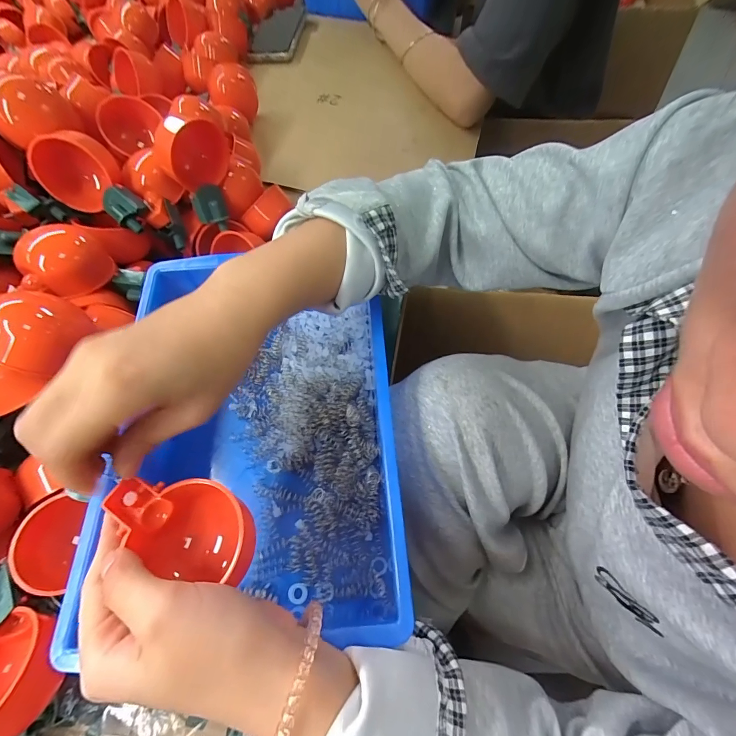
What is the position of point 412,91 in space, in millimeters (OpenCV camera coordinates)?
(70, -439, 563)

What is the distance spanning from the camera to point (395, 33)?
0.567m

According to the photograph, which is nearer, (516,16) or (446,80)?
(516,16)

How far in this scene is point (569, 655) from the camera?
39.3 cm

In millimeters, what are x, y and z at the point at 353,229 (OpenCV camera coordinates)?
(-10, -92, 234)

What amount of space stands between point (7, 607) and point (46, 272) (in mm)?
238

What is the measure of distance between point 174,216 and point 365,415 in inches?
10.84

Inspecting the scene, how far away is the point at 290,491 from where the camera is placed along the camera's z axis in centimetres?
30.2

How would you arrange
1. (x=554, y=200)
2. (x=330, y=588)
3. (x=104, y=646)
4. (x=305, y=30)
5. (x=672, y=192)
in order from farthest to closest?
(x=305, y=30), (x=330, y=588), (x=554, y=200), (x=672, y=192), (x=104, y=646)

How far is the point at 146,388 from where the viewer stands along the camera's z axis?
0.160 metres

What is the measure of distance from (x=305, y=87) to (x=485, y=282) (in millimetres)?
570

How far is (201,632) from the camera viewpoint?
14.4 cm

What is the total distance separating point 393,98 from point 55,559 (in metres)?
0.725

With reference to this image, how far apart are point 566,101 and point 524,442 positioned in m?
0.704

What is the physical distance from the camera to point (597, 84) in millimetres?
658

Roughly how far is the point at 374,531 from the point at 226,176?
38.2cm

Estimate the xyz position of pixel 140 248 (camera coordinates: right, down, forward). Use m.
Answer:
(-0.224, -0.118, 0.350)

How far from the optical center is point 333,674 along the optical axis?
0.169 m

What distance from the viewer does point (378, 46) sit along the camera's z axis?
0.620 meters

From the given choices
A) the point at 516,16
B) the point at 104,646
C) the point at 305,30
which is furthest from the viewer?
the point at 305,30

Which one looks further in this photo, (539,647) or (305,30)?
(305,30)

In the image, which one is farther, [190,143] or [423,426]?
[190,143]

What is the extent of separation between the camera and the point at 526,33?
41.7 cm
